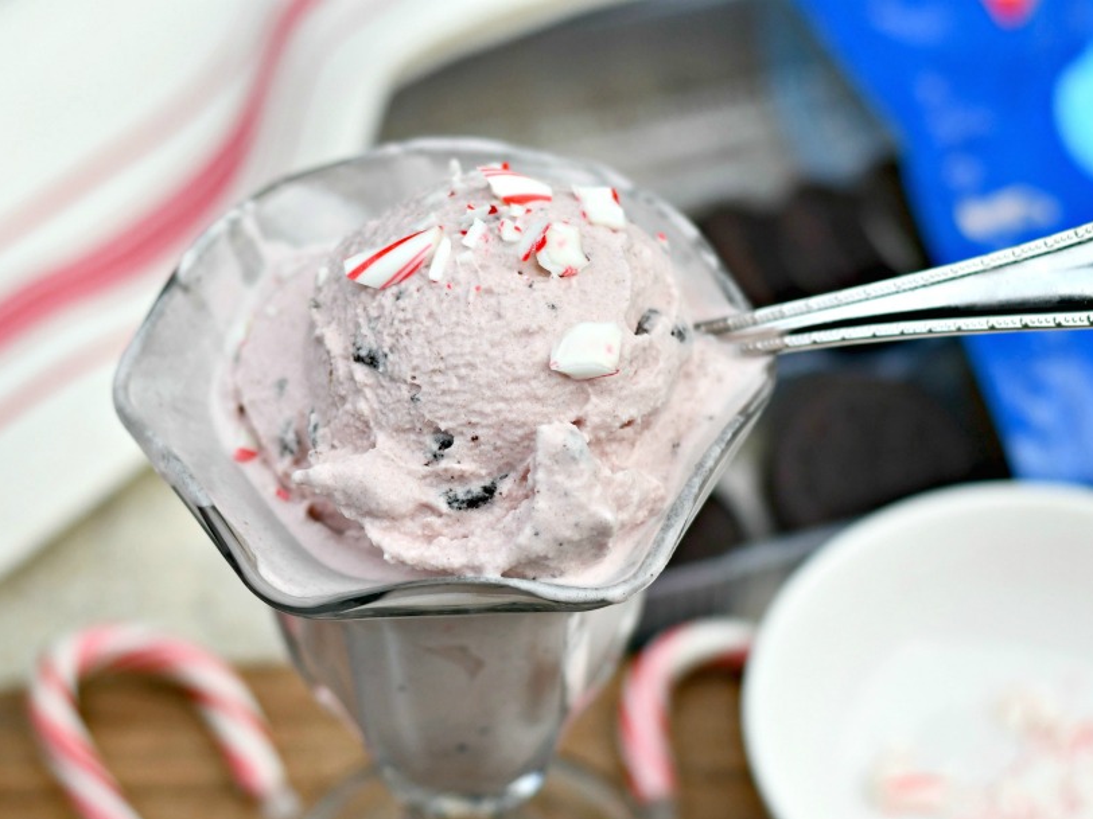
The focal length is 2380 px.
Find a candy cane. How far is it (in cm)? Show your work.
Position in the image: (656, 702)
Edges: (633, 795), (701, 620)
Size in pixels = sqrt((701 - 633)**2 + (795 - 620)**2) = 188 px
Actual size ~ 3.8 cm
Distance = focal length * actual size / size in pixels = 2380 * 3.8 / 188 = 48.1 cm
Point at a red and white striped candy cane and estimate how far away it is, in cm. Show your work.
Position in the image: (207, 698)
Edges: (97, 624), (298, 802)
Size in pixels = sqrt((298 - 97)**2 + (802 - 624)**2) = 268 px
Actual size ~ 5.5 cm
Distance = focal length * actual size / size in pixels = 2380 * 5.5 / 268 = 48.8 cm
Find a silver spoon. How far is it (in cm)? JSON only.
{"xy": [1034, 283], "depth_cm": 35.1}
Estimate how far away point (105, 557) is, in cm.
54.0
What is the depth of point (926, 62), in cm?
57.2
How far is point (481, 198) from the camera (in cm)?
36.9
